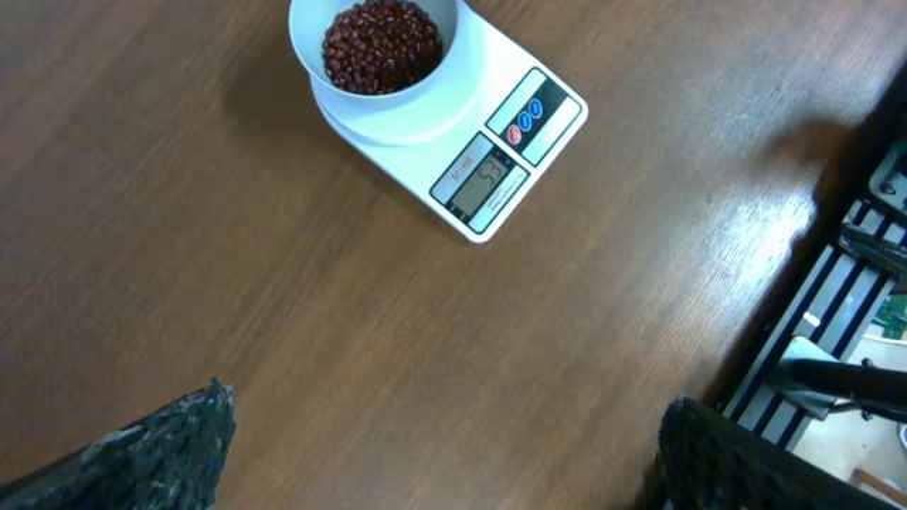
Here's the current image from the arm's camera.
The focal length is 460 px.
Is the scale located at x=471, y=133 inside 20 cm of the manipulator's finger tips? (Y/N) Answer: N
